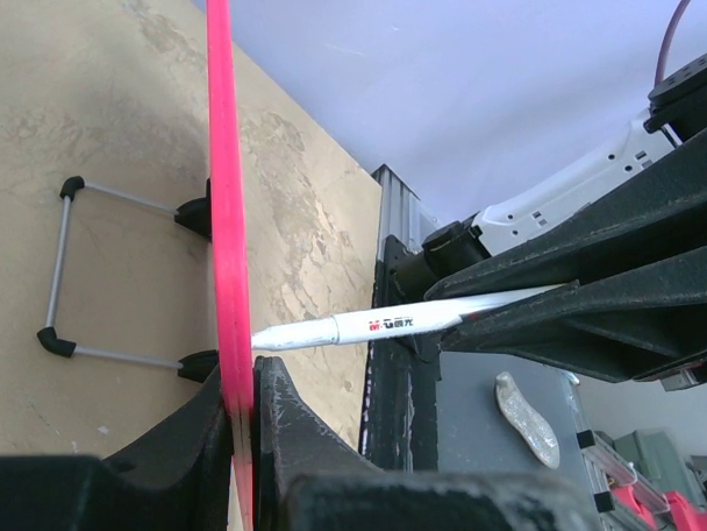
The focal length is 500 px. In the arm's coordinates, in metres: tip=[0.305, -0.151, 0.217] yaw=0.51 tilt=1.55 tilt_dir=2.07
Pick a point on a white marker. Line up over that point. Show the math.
White marker: pixel (357, 326)
Spot straight below the gripper: (30, 523)
Offset right in the picture ≈ 0.023 m
Offset up in the picture ≈ 0.013 m
Picture right, in the arm's axes = (cos(yaw), sin(yaw)) = (cos(0.51), sin(0.51)) = (0.873, 0.488)
Picture up, in the arm's axes = (-sin(yaw), cos(yaw)) = (-0.488, 0.873)
Move = offset right · picture right + offset up · picture up = 0.023 · (0.873, 0.488) + 0.013 · (-0.488, 0.873) = (0.014, 0.023) m
New position = tip + move = (0.305, -0.151) + (0.014, 0.023) = (0.319, -0.128) m
Length of the move = √(0.014² + 0.023²) = 0.027 m
Lined up already (within 0.02 m)? 0.027 ≥ 0.02, so no
